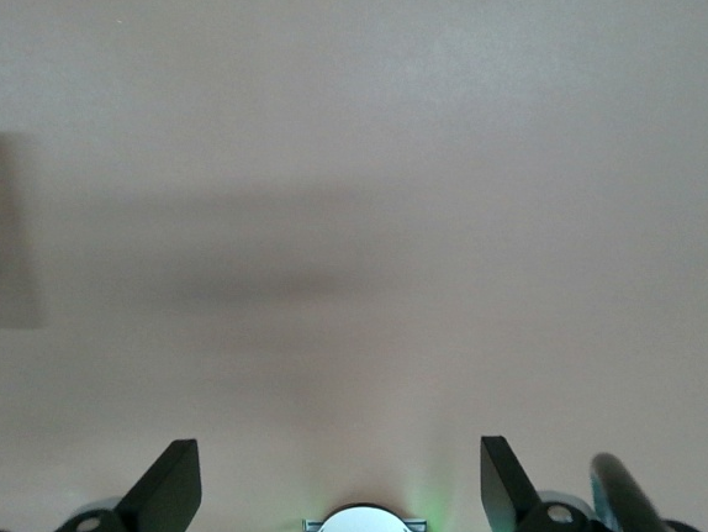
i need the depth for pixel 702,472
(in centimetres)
That's 65.2 centimetres.
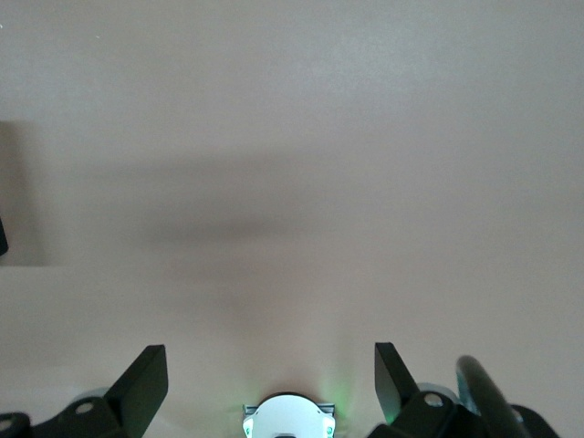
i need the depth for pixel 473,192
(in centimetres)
That's 57.0 centimetres.
